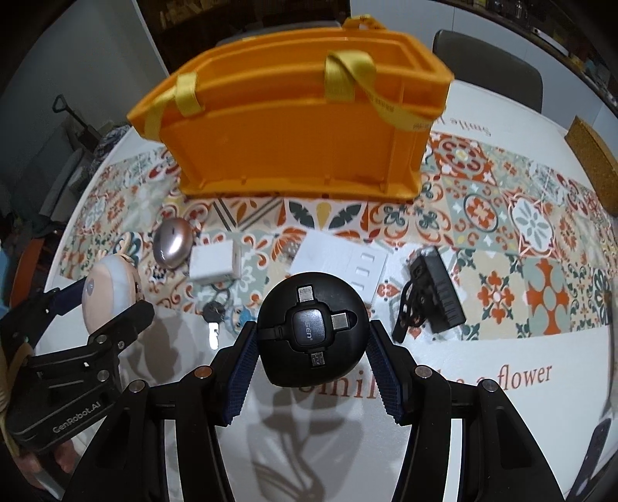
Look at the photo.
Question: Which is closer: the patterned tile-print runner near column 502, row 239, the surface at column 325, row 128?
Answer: the surface at column 325, row 128

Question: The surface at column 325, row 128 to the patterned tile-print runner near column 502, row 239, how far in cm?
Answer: 22.5 cm

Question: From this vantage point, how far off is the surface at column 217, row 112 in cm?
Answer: 15.6 cm

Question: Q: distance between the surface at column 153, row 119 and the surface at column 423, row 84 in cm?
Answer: 22.0 cm

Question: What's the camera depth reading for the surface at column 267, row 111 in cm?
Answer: 15.4 cm

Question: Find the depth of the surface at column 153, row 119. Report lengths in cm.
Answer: 14.8 cm

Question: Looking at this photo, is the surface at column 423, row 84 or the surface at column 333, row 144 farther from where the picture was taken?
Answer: the surface at column 333, row 144

